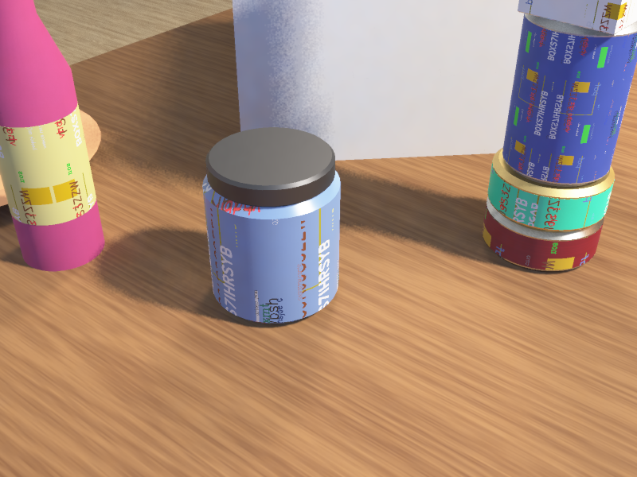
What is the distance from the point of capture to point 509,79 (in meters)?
0.66

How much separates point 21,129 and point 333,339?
24.1 cm

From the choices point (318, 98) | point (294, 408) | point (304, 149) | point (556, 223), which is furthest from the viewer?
point (318, 98)

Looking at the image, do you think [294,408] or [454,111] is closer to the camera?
[294,408]

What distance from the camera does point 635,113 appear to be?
768 millimetres

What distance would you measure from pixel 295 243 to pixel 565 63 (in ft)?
0.65

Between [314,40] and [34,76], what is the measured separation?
239 mm

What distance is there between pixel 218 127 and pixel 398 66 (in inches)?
7.83

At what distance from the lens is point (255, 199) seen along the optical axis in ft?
1.45

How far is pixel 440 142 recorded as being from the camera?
68.4cm

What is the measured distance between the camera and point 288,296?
47.8 centimetres

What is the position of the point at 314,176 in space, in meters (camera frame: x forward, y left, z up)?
(0.445, 0.003, 0.037)

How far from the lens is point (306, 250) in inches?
18.26

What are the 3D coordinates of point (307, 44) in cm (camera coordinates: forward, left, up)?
(62.0, 0.9, 16.1)

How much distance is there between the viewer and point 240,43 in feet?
2.02

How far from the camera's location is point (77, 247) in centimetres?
54.1

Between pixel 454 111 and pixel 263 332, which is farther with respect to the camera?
pixel 454 111
